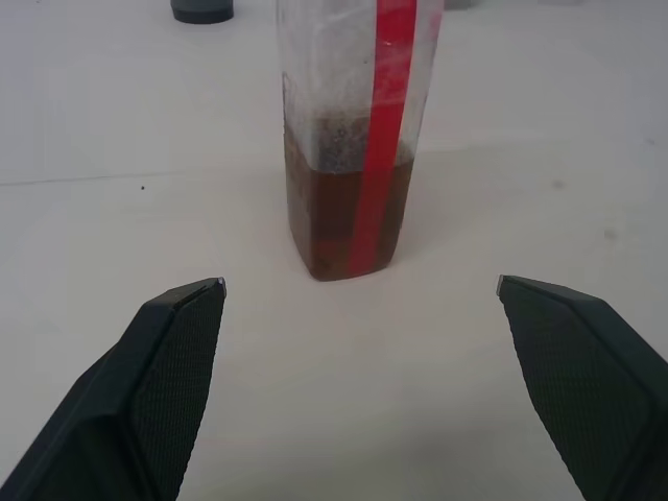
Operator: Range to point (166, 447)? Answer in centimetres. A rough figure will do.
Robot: around 7 cm
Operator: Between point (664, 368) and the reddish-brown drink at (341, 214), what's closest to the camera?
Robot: point (664, 368)
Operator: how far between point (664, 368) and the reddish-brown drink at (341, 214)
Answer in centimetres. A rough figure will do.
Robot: around 12 cm
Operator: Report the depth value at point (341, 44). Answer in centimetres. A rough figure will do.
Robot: around 12 cm
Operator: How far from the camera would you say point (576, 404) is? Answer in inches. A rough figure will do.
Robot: around 3 in
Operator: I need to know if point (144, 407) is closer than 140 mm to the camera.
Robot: yep
